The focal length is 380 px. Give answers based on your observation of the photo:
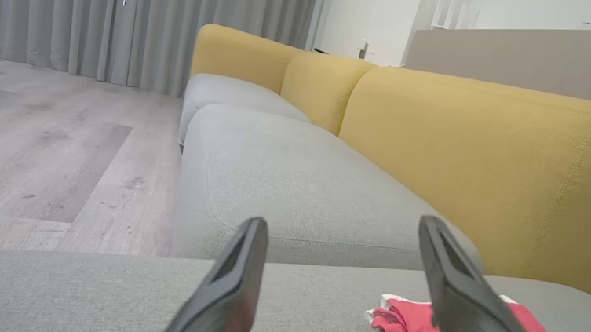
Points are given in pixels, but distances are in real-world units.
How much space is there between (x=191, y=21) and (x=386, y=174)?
2787 mm

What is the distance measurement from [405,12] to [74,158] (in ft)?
5.36

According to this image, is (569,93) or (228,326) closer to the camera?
(228,326)

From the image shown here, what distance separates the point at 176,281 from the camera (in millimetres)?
344

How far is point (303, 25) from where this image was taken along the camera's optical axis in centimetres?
358.1

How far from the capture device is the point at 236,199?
643mm

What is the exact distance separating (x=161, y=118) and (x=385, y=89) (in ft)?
5.34

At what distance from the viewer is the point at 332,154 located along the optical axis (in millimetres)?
1076

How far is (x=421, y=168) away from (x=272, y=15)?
2.83 meters

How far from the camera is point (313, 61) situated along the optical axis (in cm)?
220.9

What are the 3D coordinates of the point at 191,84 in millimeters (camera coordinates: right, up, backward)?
(-574, 454, -2285)

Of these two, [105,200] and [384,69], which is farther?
[384,69]

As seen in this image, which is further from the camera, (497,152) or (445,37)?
(445,37)

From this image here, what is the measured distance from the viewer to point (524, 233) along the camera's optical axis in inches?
27.73

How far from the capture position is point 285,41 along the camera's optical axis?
358.0 centimetres

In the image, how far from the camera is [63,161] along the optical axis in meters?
1.52

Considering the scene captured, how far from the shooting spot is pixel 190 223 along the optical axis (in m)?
0.66

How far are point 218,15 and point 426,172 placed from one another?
9.373 ft

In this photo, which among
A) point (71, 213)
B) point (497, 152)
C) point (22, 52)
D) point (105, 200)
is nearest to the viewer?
point (497, 152)

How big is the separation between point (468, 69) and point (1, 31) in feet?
10.92

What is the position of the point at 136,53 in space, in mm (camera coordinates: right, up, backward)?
(-1273, 903, -3344)

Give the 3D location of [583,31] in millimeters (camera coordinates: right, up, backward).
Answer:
(798, 380, -997)

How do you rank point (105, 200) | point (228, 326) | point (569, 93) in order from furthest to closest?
1. point (105, 200)
2. point (569, 93)
3. point (228, 326)
